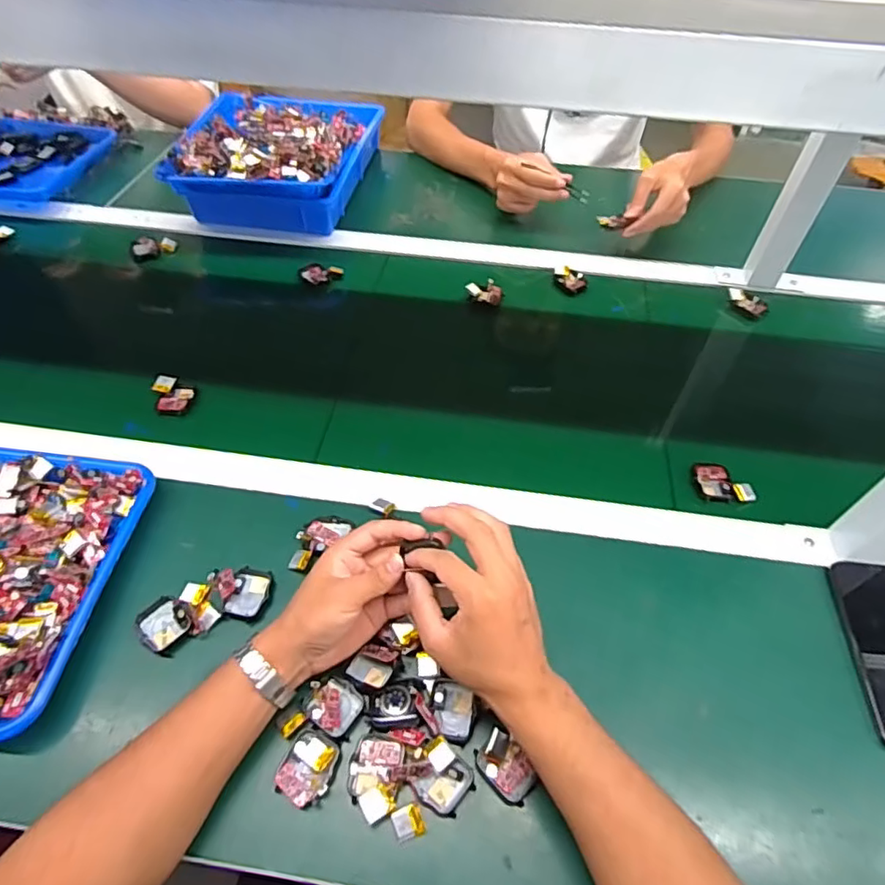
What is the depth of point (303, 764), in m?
0.417
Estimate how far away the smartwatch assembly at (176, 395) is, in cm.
65.0
